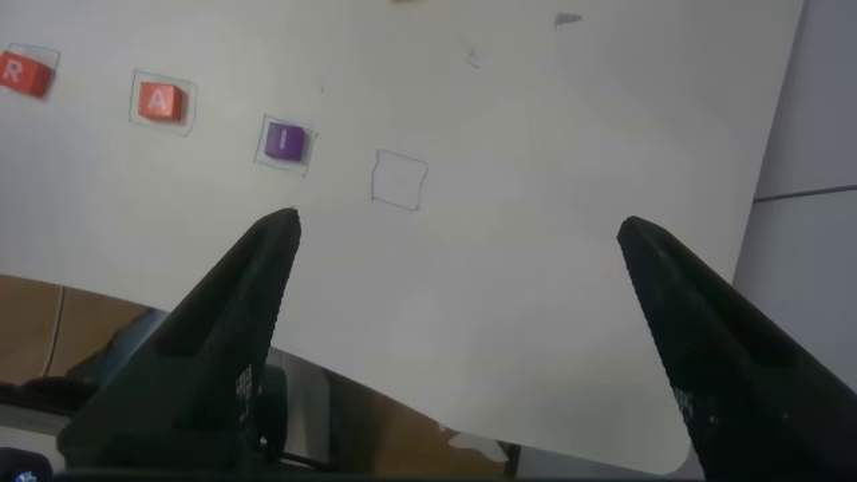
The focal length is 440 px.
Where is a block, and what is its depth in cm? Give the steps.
Position in the image: (158, 107)
Opposite edges: (140, 100), (181, 103)
Apparent size = sqrt((181 - 140)**2 + (103 - 100)**2) = 41 px
Actual size ~ 3.4 cm
Distance from the camera = focal length * actual size / apparent size = 440 * 3.4 / 41 = 36.5 cm
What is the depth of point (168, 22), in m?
0.397
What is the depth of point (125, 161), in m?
0.394
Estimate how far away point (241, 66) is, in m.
0.403
